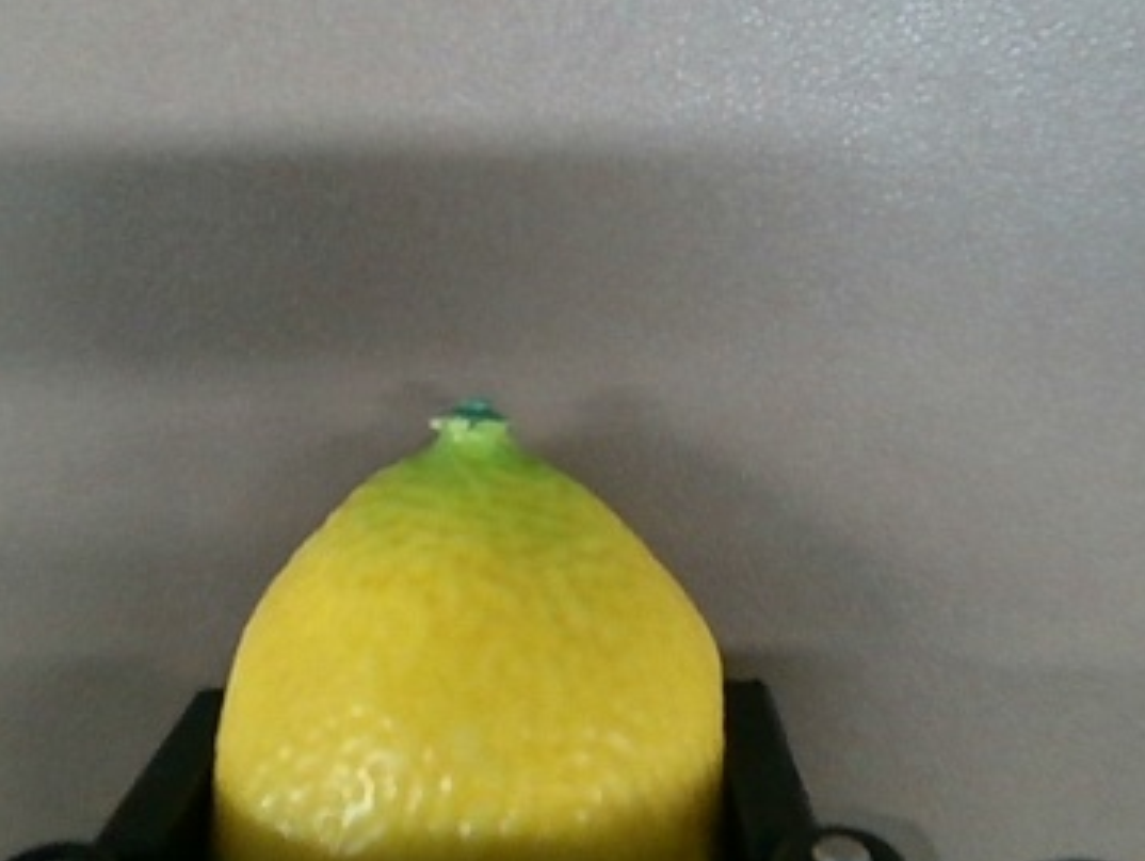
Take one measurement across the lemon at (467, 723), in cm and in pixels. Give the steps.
Actual size ≈ 5.0 cm
Edges: (222, 723), (721, 723)
Size in the image = 721 − 222 = 499 px
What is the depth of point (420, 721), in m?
0.11
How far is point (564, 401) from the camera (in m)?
0.16
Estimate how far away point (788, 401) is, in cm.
16.1
